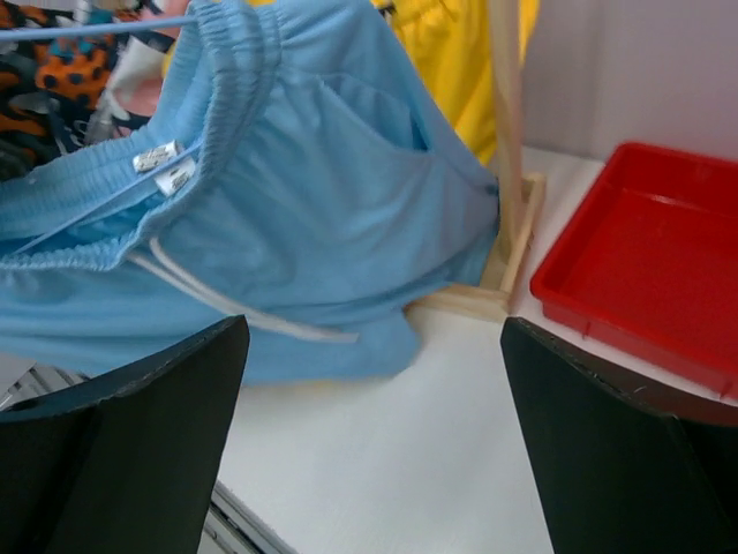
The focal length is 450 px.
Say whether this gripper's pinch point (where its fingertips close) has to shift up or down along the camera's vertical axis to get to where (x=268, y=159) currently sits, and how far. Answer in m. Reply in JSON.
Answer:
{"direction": "up", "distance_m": 0.100}

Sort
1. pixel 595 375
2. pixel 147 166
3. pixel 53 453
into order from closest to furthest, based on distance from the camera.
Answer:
pixel 53 453 → pixel 595 375 → pixel 147 166

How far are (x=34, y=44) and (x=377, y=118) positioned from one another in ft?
1.005

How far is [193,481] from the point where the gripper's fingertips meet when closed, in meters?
0.067

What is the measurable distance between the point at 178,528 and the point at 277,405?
523mm

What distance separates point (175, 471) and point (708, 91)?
0.714 meters

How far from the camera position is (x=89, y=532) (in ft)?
0.248

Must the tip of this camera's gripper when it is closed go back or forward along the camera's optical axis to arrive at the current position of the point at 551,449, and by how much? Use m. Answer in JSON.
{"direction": "back", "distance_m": 0.039}

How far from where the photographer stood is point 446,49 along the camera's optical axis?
1.533ft

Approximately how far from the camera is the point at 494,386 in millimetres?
546

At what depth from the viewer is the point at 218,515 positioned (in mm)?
534

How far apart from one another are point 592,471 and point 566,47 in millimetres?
678

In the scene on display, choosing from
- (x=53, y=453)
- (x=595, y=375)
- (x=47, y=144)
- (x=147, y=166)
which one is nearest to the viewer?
(x=53, y=453)

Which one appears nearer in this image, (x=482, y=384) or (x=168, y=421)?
(x=168, y=421)

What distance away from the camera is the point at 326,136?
0.345m

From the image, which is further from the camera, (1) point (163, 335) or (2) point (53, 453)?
(1) point (163, 335)

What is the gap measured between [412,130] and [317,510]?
418 millimetres

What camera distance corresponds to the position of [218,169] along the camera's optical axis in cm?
31.5

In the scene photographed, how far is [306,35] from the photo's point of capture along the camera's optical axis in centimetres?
30.4

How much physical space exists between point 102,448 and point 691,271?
2.149 feet

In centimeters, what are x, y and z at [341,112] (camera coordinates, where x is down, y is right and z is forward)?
(-11.7, -2.1, 33.4)

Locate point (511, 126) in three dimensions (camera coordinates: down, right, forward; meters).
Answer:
(-0.153, 0.147, 0.479)

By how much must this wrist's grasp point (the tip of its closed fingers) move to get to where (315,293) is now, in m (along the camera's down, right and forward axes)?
(0.002, -0.051, 0.283)

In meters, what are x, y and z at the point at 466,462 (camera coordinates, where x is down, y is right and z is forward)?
(0.209, 0.106, 0.503)

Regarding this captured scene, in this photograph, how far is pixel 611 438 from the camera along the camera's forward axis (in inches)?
3.23

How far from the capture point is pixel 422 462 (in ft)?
1.689

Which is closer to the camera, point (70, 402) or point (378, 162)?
point (70, 402)
